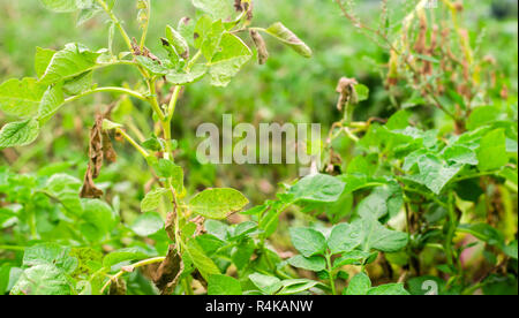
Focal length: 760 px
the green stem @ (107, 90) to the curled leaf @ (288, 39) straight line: 17.2cm
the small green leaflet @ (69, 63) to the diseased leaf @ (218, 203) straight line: 17.2cm
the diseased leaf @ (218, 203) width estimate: 2.5cm
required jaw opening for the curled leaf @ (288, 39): 1.3cm
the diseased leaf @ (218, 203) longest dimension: 5.1cm
